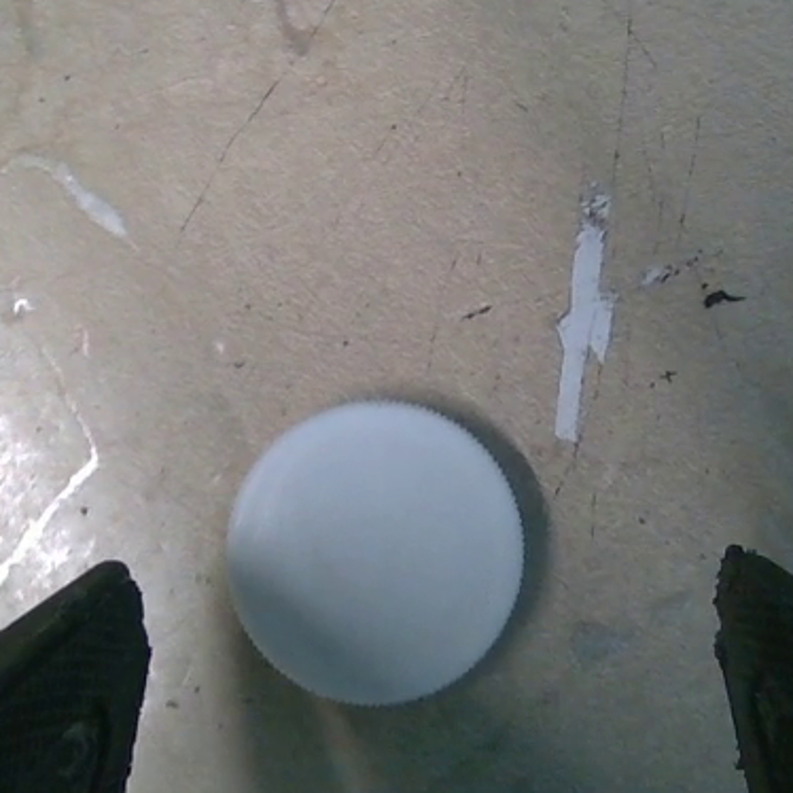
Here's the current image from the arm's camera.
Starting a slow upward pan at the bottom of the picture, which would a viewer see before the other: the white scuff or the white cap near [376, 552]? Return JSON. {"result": "the white cap"}
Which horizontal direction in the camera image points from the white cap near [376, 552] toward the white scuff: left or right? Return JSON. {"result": "right"}
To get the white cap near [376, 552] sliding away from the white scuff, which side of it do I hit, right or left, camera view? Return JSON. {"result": "right"}
